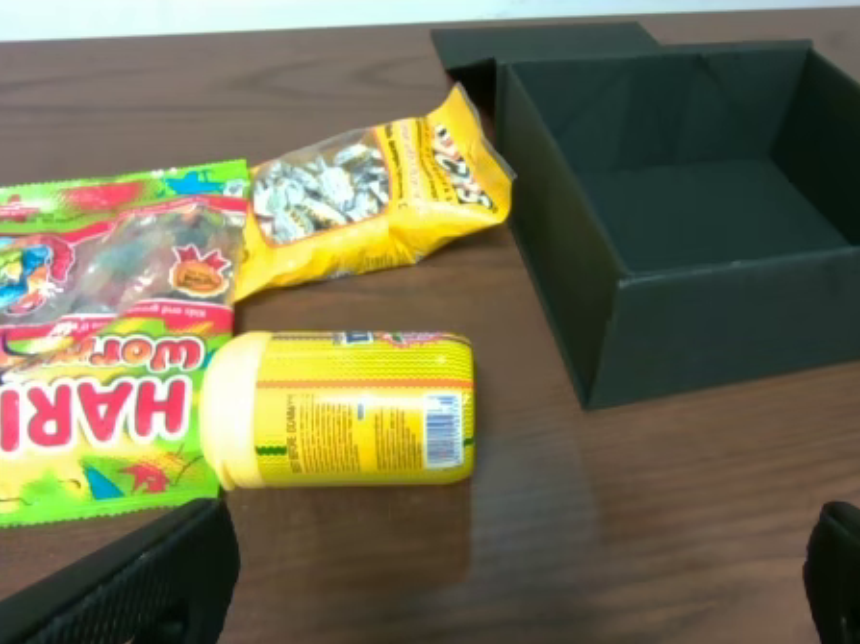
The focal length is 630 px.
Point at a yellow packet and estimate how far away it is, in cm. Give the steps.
Location: (399, 187)
Edge pixels: (247, 249), (493, 150)
Size in pixels = √((493 - 247)² + (249 - 150)²) = 265 px
True size ≈ 13.7 cm
Distance = focal length × true size / size in pixels = 630 × 13.7 / 265 = 32.6 cm
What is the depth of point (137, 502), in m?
0.230
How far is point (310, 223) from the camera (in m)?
0.315
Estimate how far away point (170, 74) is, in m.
0.473
